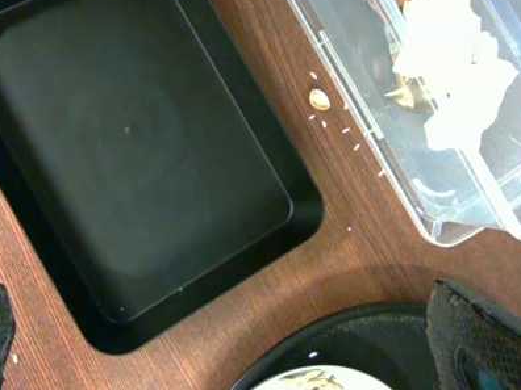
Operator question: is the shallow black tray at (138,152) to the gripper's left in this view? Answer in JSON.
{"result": true}
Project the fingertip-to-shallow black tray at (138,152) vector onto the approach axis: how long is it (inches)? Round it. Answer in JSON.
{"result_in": 9}
